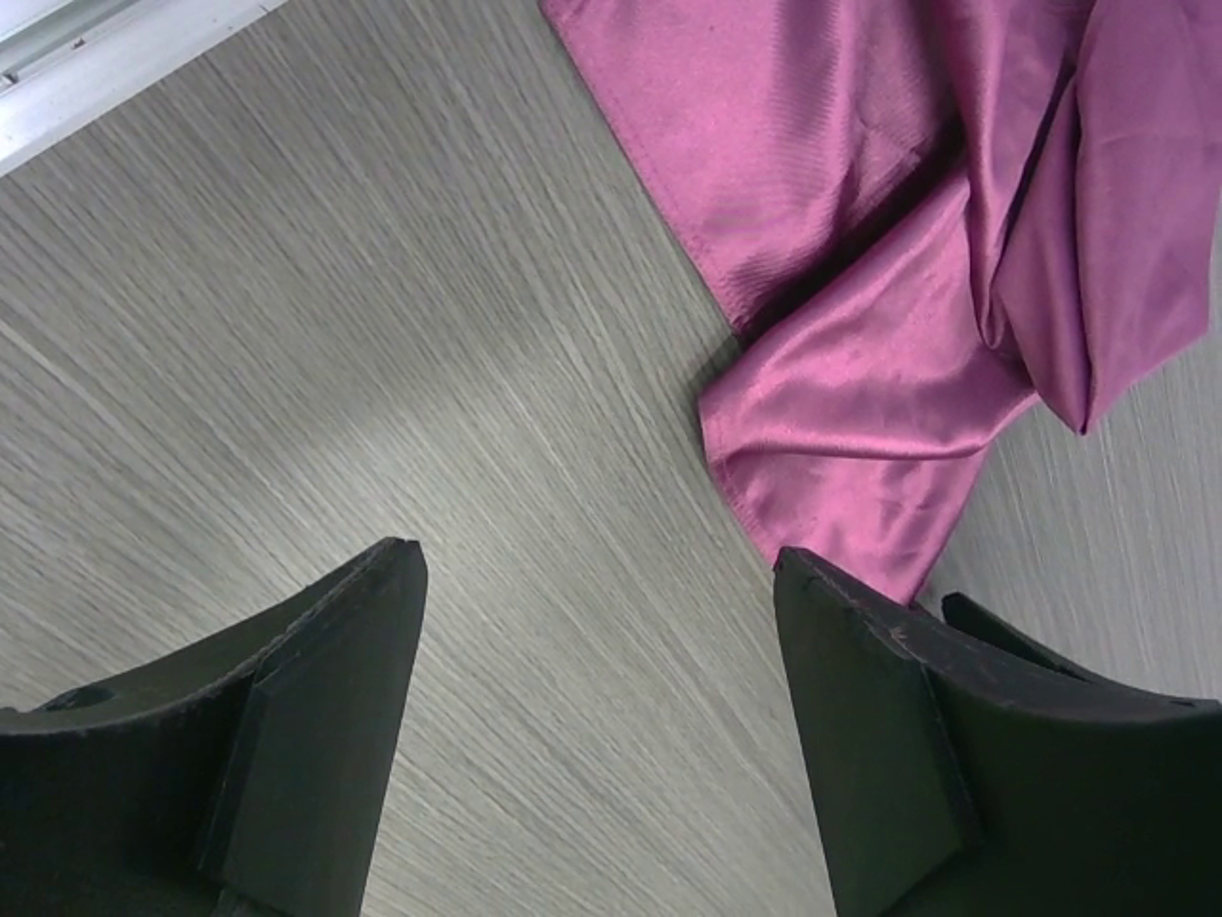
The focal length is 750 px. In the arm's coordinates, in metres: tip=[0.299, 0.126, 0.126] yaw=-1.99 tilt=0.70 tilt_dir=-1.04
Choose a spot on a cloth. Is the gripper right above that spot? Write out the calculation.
Cloth: at (944, 205)
Going straight down, the gripper lands at: (447, 418)
Gap right in the picture ≈ 0.188 m
Gap up in the picture ≈ 0.067 m
Picture right, in the arm's axes = (cos(yaw), sin(yaw)) = (cos(-1.99), sin(-1.99)) = (-0.407, -0.913)
Picture up, in the arm's axes = (-sin(yaw), cos(yaw)) = (0.913, -0.407)
Move = gap right × picture right + gap up × picture up = 0.188 × (-0.407, -0.913) + 0.067 × (0.913, -0.407) = (-0.015, -0.199) m
Goal = tip + move = (0.299, 0.126) + (-0.015, -0.199) = (0.284, -0.073) m
Distance to move = √((-0.015)² + (-0.199)²) = 0.200 m
Lined up (within 0.02 m)? 0.200 ≥ 0.02, so no
